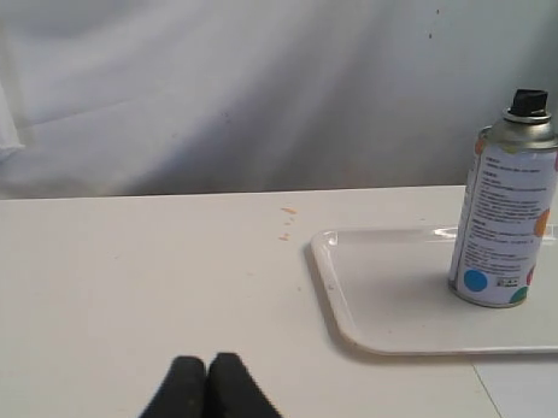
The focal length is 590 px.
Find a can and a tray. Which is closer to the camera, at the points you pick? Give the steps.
Can: at (515, 169), depth ≈ 42.1 cm
Tray: at (394, 307), depth ≈ 48.1 cm
Compare the depths: 42.1 < 48.1
Closer: can
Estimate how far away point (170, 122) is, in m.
0.794
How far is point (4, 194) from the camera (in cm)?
84.9
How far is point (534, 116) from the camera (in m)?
0.416
